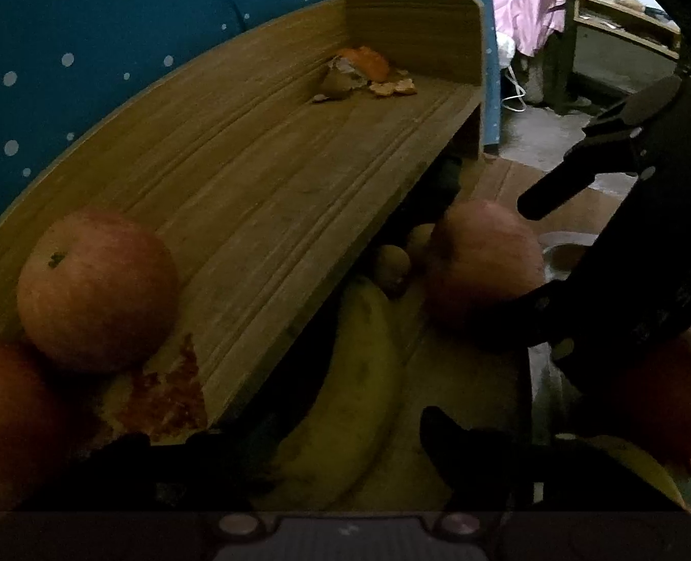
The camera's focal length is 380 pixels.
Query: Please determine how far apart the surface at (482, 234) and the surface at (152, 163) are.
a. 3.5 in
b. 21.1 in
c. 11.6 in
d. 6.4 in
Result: d. 6.4 in
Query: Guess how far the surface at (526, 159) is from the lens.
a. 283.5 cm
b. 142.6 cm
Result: b. 142.6 cm
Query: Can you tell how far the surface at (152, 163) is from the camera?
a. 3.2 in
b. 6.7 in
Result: b. 6.7 in
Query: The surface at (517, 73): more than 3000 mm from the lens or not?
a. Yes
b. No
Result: b. No
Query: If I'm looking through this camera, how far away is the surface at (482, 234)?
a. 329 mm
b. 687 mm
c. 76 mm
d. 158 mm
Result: d. 158 mm
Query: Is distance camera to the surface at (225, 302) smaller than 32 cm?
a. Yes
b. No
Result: a. Yes
